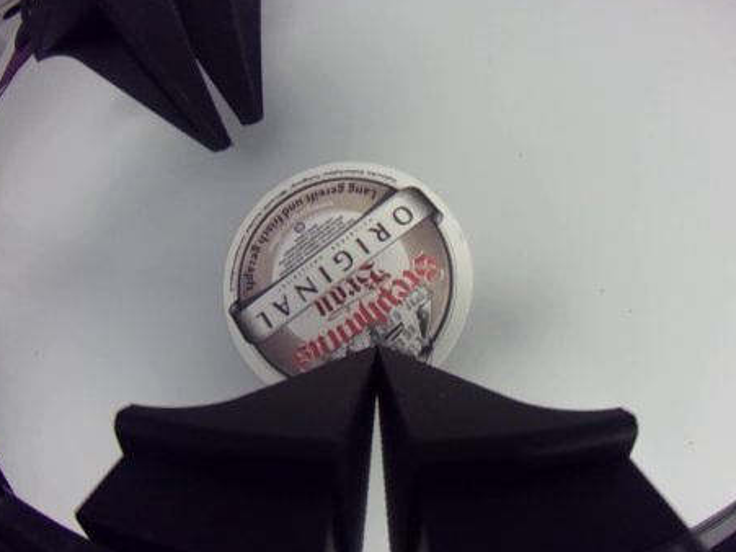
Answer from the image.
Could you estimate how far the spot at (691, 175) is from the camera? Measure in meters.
0.130

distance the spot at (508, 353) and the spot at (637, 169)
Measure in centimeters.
10.9

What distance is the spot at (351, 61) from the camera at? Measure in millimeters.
172

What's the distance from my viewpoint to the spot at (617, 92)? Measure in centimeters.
14.7

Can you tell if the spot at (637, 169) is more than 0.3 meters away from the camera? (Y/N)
N

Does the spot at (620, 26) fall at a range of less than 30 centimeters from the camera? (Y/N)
Y

